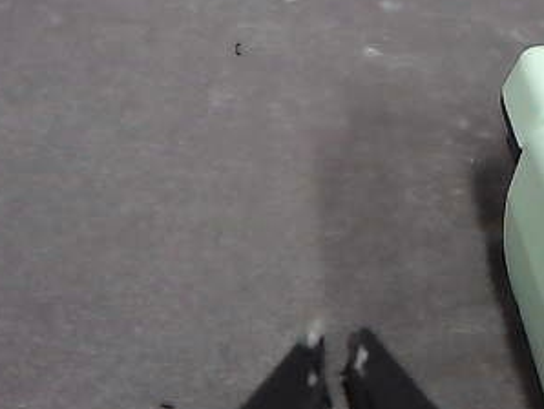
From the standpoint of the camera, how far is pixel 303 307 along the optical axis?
0.30 metres

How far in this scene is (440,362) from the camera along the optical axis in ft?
0.91

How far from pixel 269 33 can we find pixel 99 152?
15.1 cm

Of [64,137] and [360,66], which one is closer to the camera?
[64,137]

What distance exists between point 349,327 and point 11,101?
0.20 m

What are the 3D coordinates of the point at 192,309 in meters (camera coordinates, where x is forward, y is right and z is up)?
(0.292, -0.027, -0.036)

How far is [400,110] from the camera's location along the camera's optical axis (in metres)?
0.41

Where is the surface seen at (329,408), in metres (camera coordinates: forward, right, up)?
(0.262, 0.018, -0.063)

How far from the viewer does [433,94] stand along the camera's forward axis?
0.43m

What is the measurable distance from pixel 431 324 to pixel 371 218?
0.06m

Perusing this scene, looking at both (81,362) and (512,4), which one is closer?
(81,362)

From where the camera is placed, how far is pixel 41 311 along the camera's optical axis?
0.29 meters

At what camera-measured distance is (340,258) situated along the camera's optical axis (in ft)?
1.04

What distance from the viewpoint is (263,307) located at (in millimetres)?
295

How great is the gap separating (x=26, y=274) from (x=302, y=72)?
0.641 ft

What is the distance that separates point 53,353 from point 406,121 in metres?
0.21

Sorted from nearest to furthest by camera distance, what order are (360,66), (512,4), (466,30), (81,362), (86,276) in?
(81,362)
(86,276)
(360,66)
(466,30)
(512,4)

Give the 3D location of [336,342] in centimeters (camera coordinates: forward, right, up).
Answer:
(28.4, 2.2, -4.7)

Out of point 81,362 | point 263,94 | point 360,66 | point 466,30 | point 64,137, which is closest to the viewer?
point 81,362

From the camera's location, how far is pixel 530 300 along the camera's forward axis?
0.27 meters

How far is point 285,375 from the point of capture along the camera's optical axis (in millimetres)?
106

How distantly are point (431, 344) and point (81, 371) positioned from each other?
4.55 inches

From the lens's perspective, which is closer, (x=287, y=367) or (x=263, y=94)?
(x=287, y=367)
